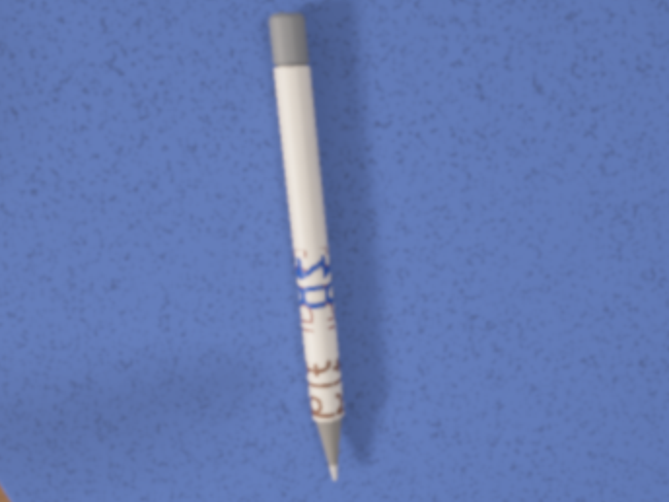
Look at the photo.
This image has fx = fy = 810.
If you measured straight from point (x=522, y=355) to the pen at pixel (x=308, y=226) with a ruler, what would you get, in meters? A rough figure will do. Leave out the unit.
0.07
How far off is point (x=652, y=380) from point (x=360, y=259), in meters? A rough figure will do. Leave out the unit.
0.09
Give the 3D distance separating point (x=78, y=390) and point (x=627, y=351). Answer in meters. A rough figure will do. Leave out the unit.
0.15
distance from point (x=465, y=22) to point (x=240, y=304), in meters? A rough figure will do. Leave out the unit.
0.09
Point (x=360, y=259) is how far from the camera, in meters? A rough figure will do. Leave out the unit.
0.22
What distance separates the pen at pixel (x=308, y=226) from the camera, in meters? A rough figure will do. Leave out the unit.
0.21
